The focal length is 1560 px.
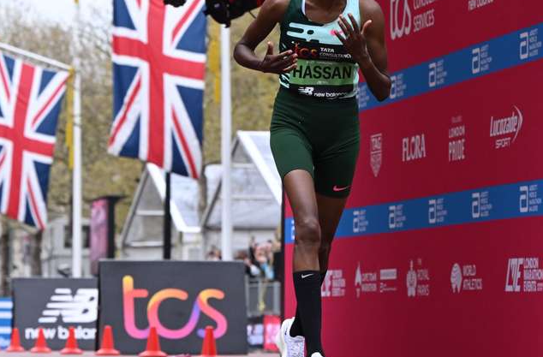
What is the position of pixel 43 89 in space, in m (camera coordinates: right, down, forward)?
(-4.75, -1.86, 32.62)

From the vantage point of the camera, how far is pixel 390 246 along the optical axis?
13.3m

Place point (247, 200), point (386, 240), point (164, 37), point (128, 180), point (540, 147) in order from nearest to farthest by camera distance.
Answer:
point (540, 147) < point (386, 240) < point (164, 37) < point (247, 200) < point (128, 180)

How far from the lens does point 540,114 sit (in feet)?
34.7

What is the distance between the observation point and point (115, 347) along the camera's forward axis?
20.7 meters

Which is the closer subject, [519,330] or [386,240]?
[519,330]

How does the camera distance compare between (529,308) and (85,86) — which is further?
(85,86)

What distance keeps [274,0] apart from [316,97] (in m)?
0.53

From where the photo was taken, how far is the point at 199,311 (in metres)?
21.0

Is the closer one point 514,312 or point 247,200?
point 514,312

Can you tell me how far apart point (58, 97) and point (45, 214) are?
3.07 meters

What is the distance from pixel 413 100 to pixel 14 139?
21.8 metres

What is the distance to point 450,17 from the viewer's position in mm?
12185

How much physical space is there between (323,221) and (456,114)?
414 cm

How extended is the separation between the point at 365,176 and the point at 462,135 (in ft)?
7.54

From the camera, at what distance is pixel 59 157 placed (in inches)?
2234

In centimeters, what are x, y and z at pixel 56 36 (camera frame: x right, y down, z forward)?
(-762, -505, 5557)

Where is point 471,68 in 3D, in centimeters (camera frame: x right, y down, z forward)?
(151, -83, 1172)

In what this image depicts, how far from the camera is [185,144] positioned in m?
23.6

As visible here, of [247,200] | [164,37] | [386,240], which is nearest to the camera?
[386,240]

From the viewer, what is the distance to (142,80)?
2328cm

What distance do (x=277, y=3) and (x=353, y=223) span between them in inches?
264

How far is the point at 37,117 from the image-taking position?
32911 mm
